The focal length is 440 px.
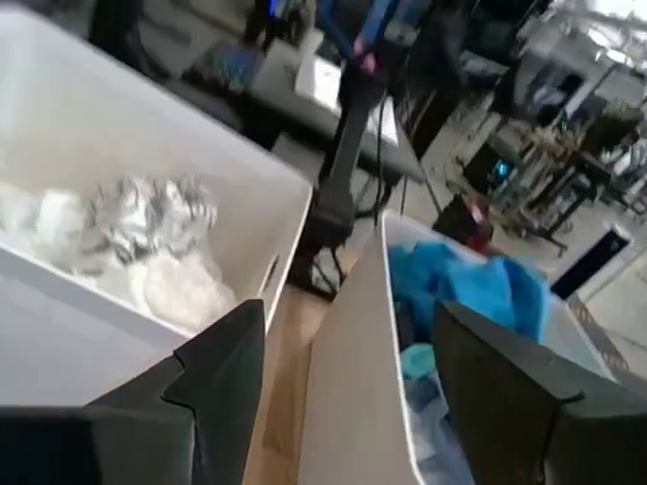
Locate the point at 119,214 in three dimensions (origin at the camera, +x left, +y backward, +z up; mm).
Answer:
(174, -362, 23)

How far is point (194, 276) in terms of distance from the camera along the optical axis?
1.302ft

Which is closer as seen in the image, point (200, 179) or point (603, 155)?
point (200, 179)

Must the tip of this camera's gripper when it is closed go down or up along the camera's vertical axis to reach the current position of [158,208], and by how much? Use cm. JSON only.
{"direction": "up", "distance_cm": 5.1}

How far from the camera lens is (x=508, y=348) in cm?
7.8

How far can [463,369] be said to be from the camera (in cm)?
8.8

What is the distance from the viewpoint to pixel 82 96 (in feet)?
1.575

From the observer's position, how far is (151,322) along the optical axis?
253 millimetres

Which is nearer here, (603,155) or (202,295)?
(202,295)

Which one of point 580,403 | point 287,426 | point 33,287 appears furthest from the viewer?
point 287,426

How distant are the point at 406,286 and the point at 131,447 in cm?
47.8

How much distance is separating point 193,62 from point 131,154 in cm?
59.5

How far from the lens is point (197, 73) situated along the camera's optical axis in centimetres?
96.7

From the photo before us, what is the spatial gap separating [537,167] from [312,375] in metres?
5.001

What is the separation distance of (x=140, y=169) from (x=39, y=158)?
0.127 m

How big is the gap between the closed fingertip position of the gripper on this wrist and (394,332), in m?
0.280

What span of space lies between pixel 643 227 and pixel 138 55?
566.4 centimetres

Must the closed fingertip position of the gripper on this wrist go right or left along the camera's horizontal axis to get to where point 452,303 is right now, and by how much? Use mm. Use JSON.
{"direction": "right", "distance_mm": 25}

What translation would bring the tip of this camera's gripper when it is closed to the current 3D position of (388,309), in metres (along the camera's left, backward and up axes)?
(-0.054, -0.295, -0.042)

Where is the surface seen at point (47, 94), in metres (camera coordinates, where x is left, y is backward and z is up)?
(0.315, -0.480, 0.168)

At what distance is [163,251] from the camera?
1.261 ft

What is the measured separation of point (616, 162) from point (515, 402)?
5730mm

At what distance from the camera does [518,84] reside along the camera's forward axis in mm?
381

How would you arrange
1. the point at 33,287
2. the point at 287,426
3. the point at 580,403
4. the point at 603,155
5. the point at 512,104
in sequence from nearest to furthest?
the point at 580,403 → the point at 33,287 → the point at 512,104 → the point at 287,426 → the point at 603,155

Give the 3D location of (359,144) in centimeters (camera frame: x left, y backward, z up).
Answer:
(-5.8, -72.4, 16.1)

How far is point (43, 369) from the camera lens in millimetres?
294

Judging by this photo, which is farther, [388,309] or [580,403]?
[388,309]
